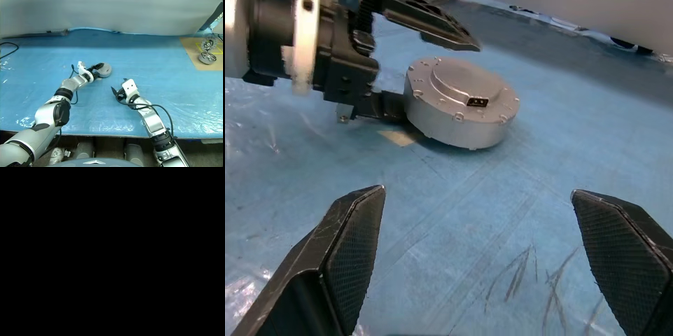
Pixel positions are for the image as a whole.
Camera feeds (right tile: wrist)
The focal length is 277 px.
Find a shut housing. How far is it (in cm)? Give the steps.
Position in the image: (462, 102)
Edge pixels: (404, 83), (510, 123)
Size in the image = sqrt((510 - 404)**2 + (123 - 83)**2) = 113 px
Real size ~ 8.9 cm
Distance = focal length * real size / size in the image = 277 * 8.9 / 113 = 21.8 cm
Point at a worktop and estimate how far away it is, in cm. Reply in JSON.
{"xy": [519, 230], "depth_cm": 16.8}
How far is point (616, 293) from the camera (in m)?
0.08
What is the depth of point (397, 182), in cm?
18.6
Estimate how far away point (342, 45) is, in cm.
15.3
